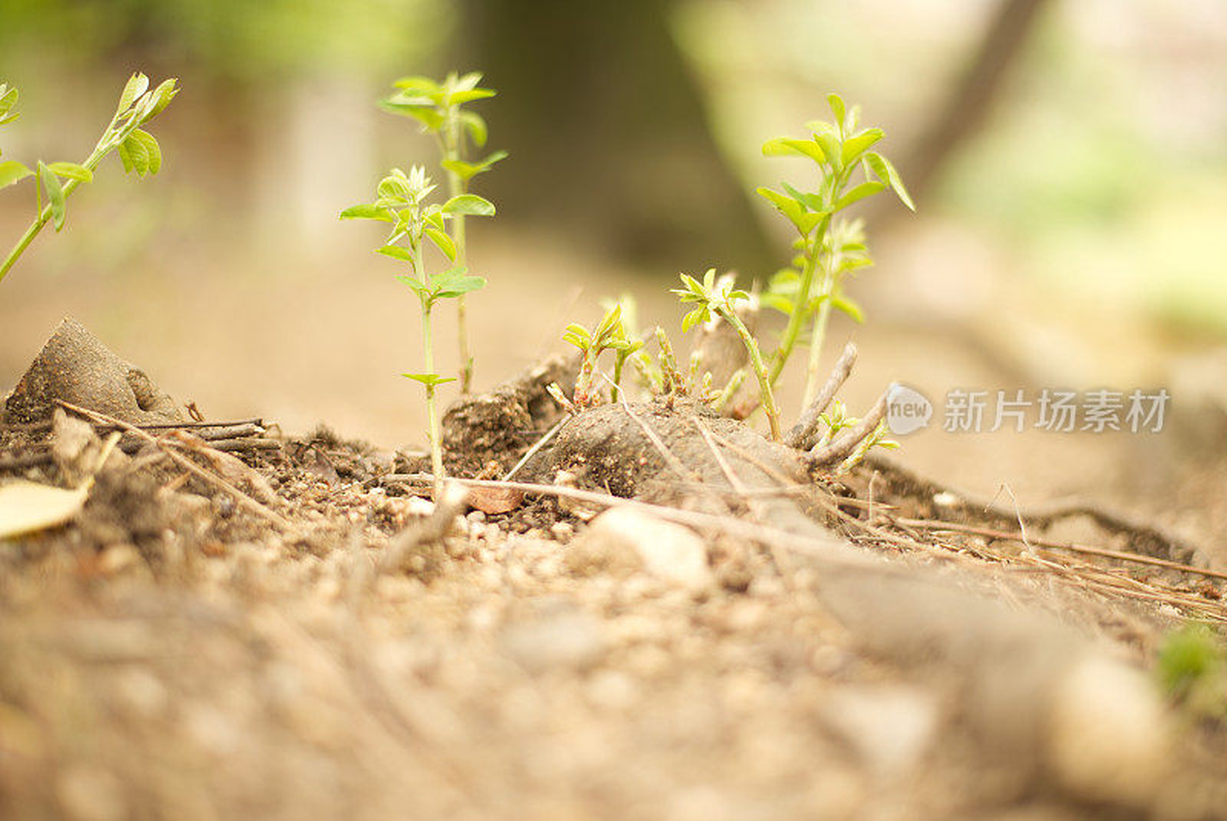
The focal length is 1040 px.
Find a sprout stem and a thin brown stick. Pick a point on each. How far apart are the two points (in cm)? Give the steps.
Sprout stem: pixel (756, 367), depth ≈ 32.6 cm
Thin brown stick: pixel (187, 465), depth ≈ 29.8 cm
Offset across the image ≈ 16.9 cm
Depth offset = 32.6 - 29.8 = 2.8 cm
Straight-line distance = √(offset across the image² + depth offset²) = √(16.9² + 2.8²) = 17.1 cm
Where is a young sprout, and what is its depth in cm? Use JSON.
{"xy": [411, 252], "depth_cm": 32.9}
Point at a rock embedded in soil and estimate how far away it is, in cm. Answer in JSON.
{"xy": [643, 548], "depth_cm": 27.1}
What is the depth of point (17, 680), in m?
0.21
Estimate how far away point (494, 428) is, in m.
0.37
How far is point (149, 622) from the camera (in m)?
0.23
